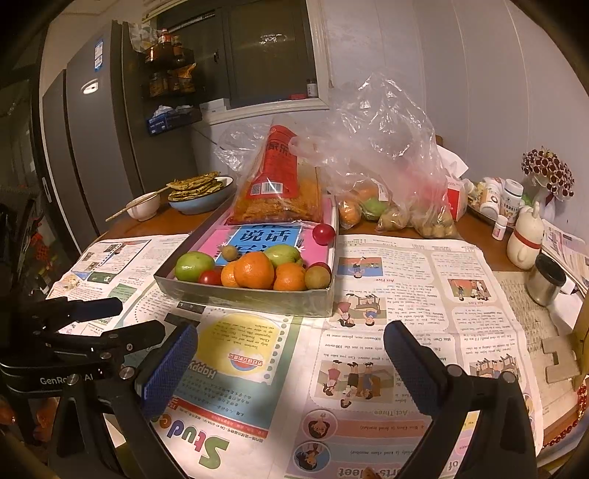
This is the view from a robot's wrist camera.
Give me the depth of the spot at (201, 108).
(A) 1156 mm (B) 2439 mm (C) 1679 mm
A

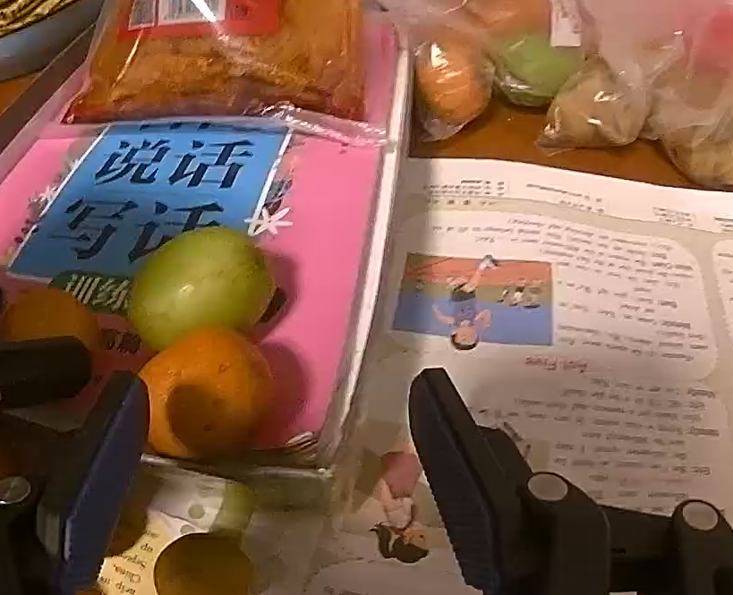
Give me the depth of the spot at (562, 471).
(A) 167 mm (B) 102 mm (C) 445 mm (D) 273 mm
A

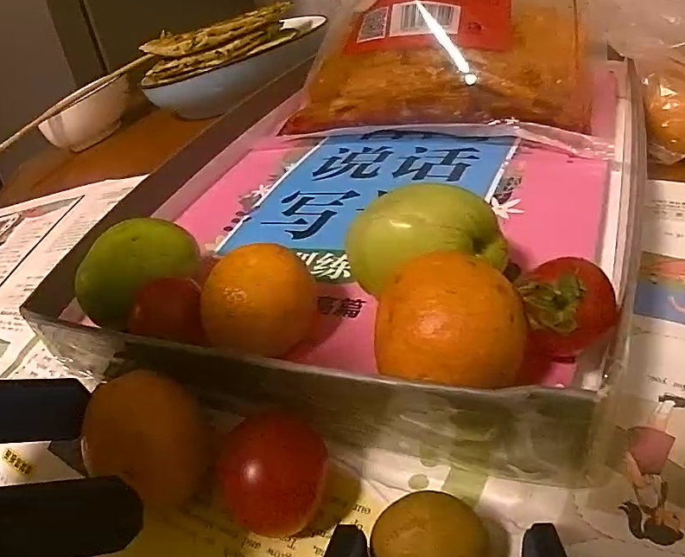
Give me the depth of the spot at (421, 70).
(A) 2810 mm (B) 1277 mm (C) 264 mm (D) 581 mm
C

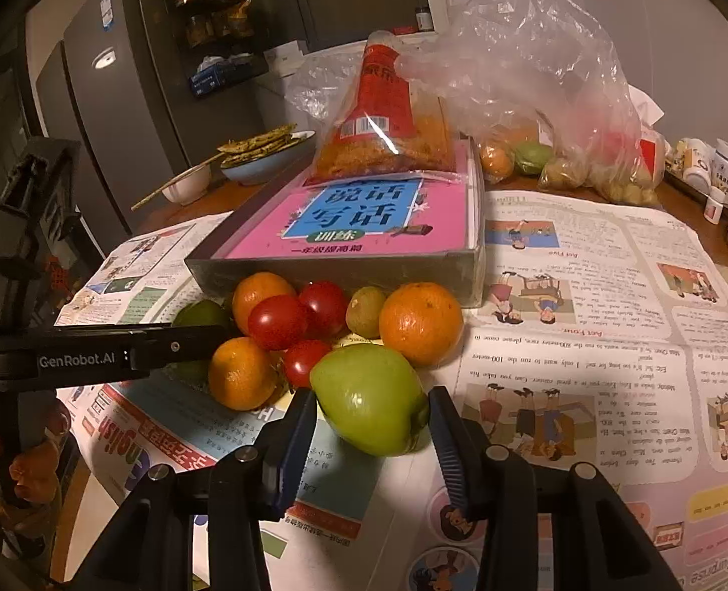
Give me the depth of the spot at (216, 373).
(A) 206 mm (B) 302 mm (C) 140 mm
C

